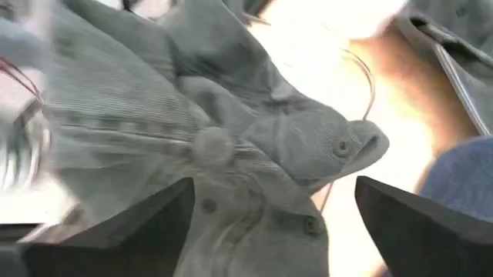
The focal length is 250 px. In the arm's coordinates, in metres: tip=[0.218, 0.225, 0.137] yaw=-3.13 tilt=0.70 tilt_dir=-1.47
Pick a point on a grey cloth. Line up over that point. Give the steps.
Grey cloth: pixel (454, 43)
Spot straight below the gripper: (271, 184)
Error right in the image ≈ 0.184 m
Error up in the image ≈ 0.153 m
Image right, in the arm's axes = (cos(yaw), sin(yaw)) = (cos(-3.13), sin(-3.13)) = (-1.000, -0.012)
Image up, in the arm's axes = (-sin(yaw), cos(yaw)) = (0.012, -1.000)
Move = error right × image right + error up × image up = 0.184 × (-1.000, -0.012) + 0.153 × (0.012, -1.000) = (-0.182, -0.155) m
Target = tip + move = (0.218, 0.225) + (-0.182, -0.155) = (0.036, 0.070) m
Length of the move = √((-0.182)² + (-0.155)²) = 0.239 m
Lined up before the move (within 0.02 m)? 0.239 ≥ 0.02, so no
